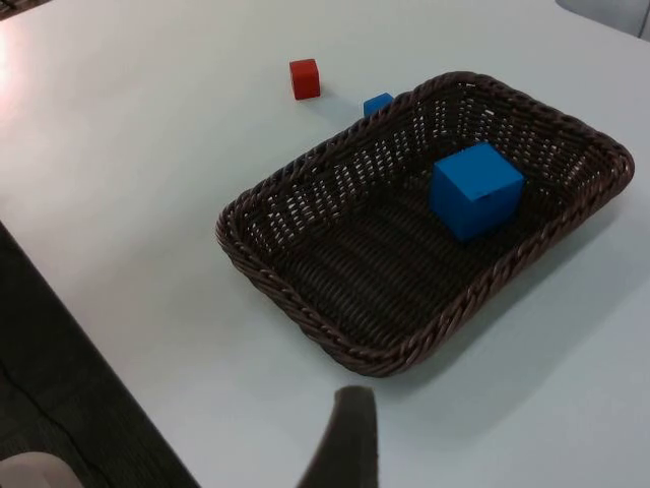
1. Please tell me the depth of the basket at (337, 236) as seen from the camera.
52.9 centimeters
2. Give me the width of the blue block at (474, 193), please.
7.5 centimeters
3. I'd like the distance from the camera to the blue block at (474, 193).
47.0 centimeters
